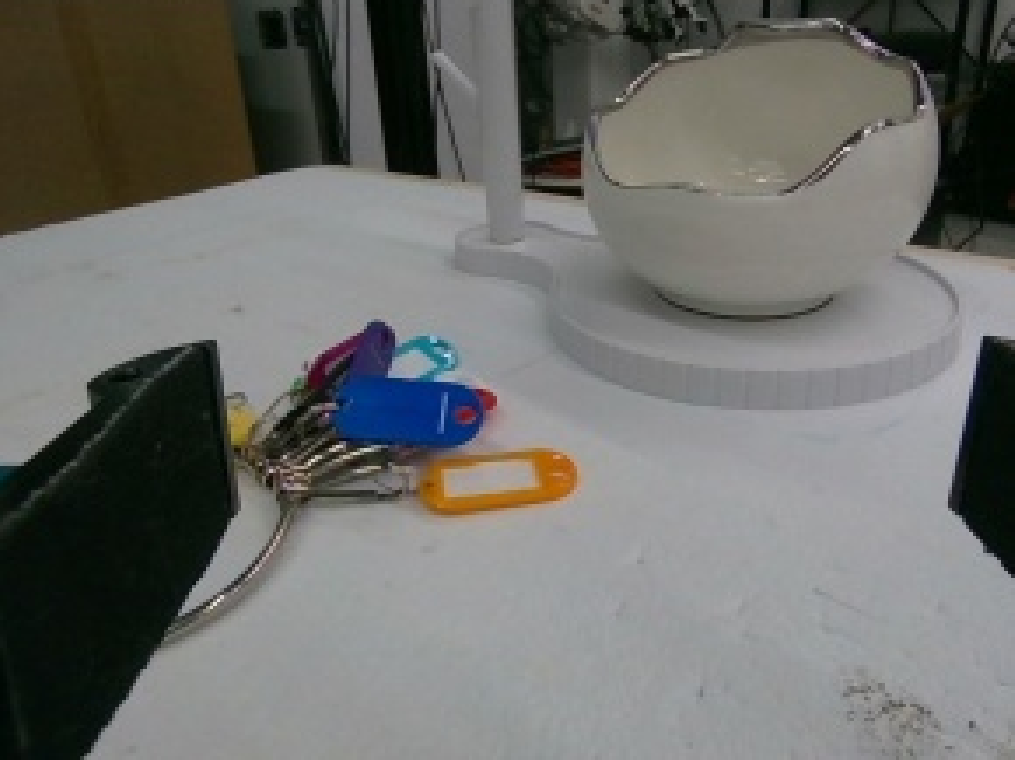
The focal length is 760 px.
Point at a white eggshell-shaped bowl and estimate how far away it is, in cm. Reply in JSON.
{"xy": [761, 152], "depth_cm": 34.6}
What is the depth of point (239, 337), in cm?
34.4
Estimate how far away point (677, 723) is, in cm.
14.5
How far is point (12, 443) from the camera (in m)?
0.27
